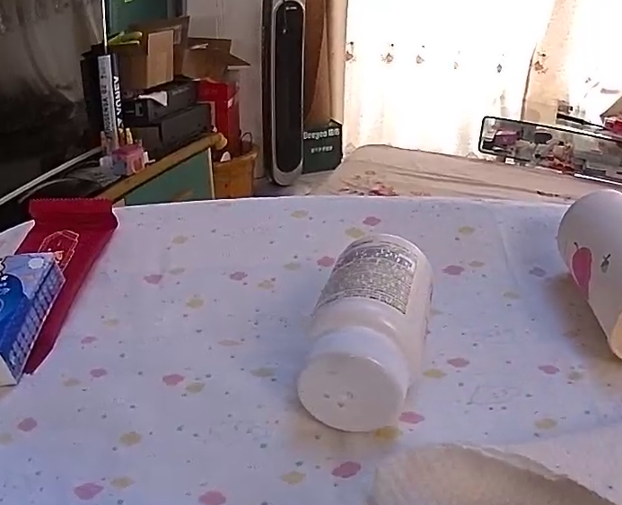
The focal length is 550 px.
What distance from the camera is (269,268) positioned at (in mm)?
303

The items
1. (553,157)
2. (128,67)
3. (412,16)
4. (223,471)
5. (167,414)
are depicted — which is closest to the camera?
(223,471)

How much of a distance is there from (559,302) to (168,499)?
0.22 meters

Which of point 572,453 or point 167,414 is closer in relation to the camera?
point 572,453

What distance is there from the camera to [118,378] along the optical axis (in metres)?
0.23

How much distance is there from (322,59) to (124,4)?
3.250 feet

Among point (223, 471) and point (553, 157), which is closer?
point (223, 471)

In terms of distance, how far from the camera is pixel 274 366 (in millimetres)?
237

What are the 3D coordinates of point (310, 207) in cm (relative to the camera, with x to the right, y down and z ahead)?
(-0.1, -2.7, 33.9)

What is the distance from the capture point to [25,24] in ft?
4.74

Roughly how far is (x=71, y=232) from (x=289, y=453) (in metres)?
0.22

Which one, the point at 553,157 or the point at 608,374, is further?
the point at 553,157

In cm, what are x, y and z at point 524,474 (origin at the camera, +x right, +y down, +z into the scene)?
(6.7, 6.9, 15.5)

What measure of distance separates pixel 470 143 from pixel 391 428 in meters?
2.57

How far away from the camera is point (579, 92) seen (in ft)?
8.02

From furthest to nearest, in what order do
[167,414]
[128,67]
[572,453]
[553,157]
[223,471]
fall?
[553,157] → [128,67] → [167,414] → [223,471] → [572,453]

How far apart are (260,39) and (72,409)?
2244 mm

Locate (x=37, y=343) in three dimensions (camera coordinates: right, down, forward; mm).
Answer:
(-144, 39, 261)

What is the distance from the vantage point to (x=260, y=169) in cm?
244.1

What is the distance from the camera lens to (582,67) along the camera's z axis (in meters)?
2.39

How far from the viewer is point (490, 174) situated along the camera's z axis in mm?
2148

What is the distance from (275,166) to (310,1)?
0.84 meters

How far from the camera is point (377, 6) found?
8.420 feet
